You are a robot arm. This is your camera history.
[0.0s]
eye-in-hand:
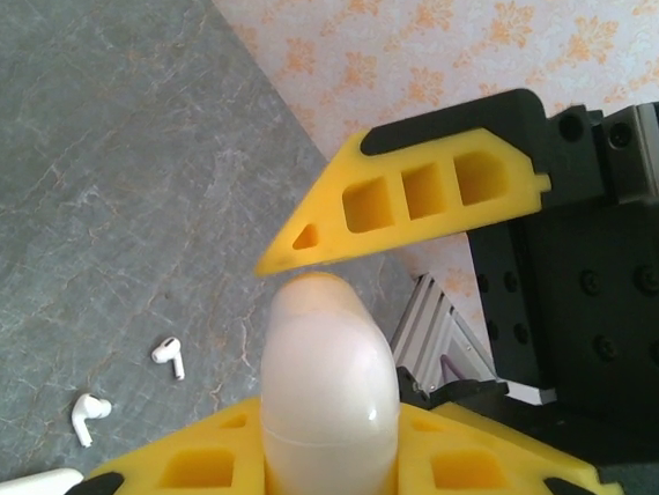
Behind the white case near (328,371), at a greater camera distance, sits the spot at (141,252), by 31.8 cm.
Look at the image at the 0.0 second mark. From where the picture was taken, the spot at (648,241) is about 9.8 cm away.
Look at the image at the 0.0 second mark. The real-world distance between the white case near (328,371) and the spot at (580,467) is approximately 6.8 cm.
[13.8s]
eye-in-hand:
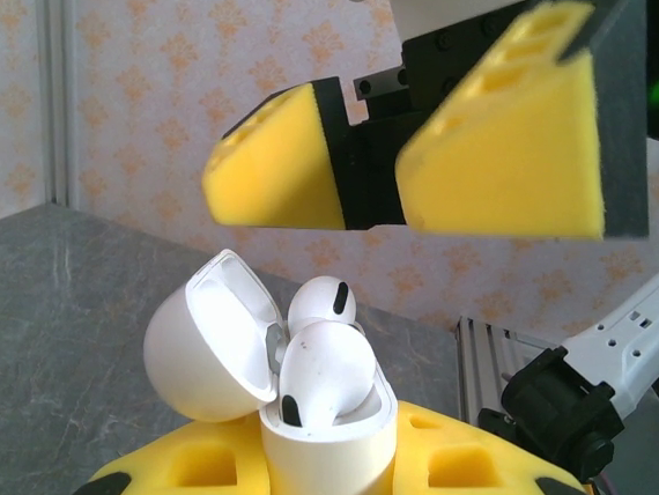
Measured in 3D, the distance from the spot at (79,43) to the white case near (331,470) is 83.0 cm.
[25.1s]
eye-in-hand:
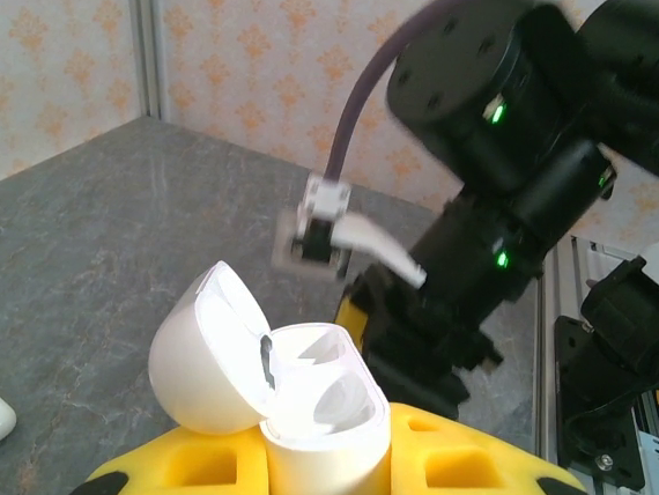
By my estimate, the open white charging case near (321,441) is 6.5 cm from the camera.
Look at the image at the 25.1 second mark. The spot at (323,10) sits 67.2 cm from the camera.
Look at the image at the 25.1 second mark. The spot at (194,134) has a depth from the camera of 78.9 cm.
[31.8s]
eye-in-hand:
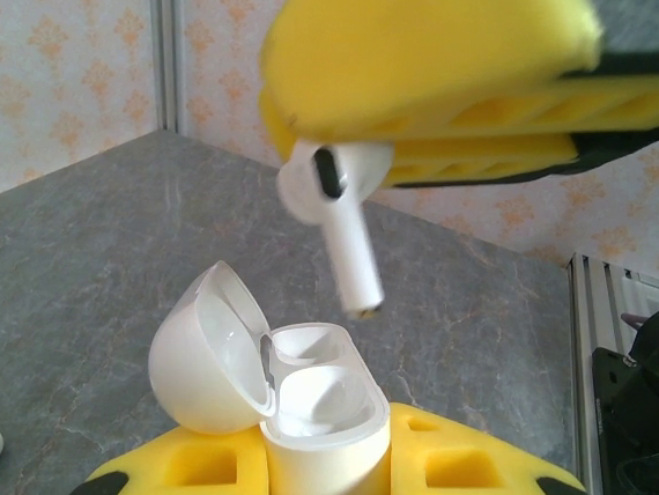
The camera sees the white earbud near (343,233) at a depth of 6.5 cm.
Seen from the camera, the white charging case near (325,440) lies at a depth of 6.5 cm.
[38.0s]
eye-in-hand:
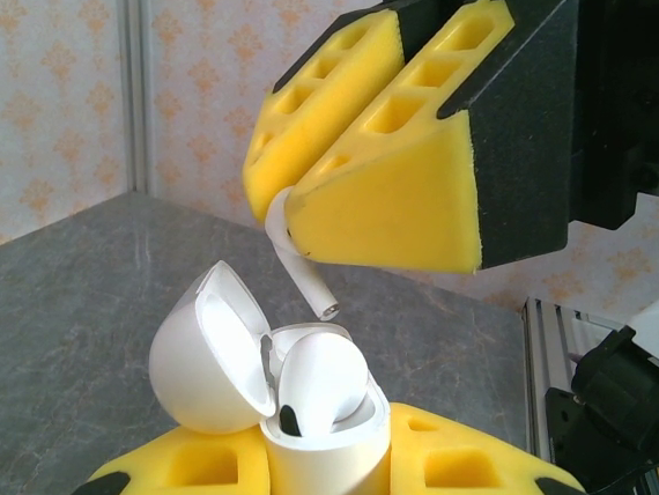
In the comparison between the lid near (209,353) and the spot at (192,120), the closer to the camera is the lid near (209,353).
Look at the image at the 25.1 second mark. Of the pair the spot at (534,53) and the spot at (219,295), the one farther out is the spot at (534,53).
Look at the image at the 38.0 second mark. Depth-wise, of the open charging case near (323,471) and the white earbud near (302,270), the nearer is the open charging case.
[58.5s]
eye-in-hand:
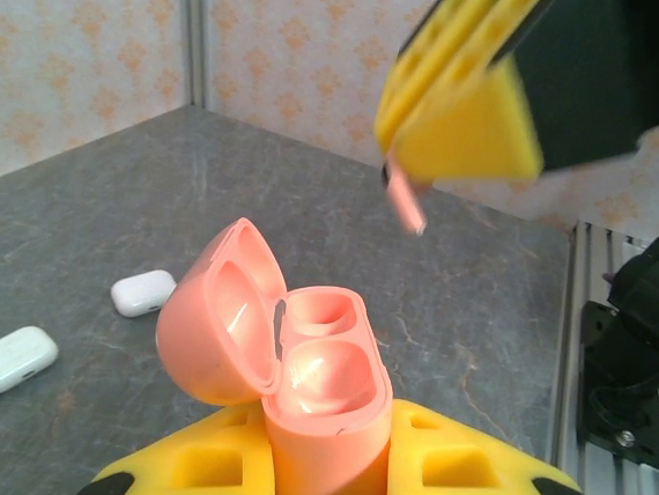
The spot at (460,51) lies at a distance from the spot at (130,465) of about 12.9 cm.
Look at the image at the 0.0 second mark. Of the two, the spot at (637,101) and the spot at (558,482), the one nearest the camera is the spot at (558,482).
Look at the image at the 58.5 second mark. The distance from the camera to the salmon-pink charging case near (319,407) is 7.2 cm.
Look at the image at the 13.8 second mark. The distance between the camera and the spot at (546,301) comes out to 69.7 cm.
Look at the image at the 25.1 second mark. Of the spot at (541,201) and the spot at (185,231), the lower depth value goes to the spot at (541,201).
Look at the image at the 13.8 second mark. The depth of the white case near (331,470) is 6.0 cm.
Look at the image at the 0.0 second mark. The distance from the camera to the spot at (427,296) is 71.5 cm.
